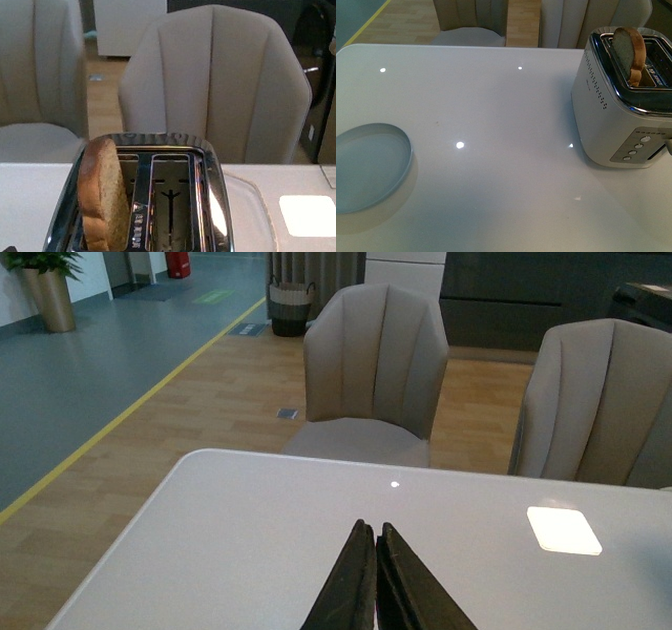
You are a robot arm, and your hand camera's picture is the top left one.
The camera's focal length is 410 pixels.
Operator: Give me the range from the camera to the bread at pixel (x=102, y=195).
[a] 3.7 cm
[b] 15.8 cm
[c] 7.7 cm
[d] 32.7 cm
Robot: [d]
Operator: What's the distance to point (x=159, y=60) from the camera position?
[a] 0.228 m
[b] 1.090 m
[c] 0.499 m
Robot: [b]
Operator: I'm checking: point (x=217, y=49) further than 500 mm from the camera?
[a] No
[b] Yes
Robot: [b]
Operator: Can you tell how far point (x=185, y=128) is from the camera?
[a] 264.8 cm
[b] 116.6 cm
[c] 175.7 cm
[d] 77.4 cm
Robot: [b]
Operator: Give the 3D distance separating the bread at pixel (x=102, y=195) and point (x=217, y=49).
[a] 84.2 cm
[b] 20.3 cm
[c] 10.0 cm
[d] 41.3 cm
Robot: [a]
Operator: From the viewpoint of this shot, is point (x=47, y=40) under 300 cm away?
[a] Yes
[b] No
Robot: [a]
